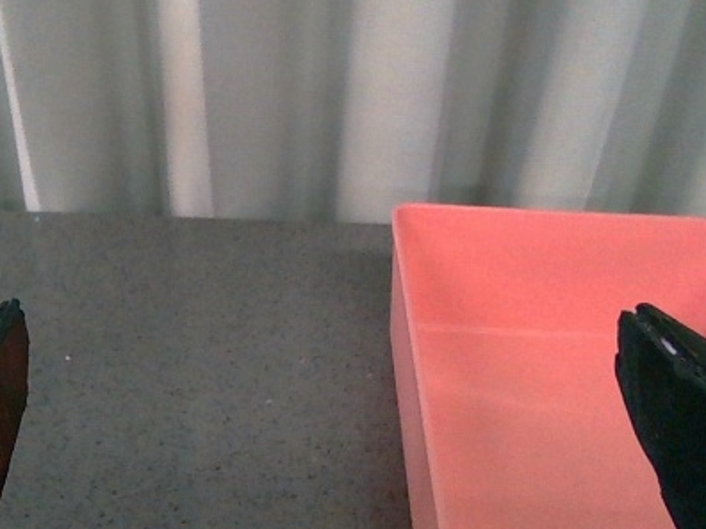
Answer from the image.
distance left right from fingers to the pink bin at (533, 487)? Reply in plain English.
It's 160 millimeters to the right.
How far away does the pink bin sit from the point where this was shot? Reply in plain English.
420 millimeters, roughly.
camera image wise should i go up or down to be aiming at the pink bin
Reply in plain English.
Go down.
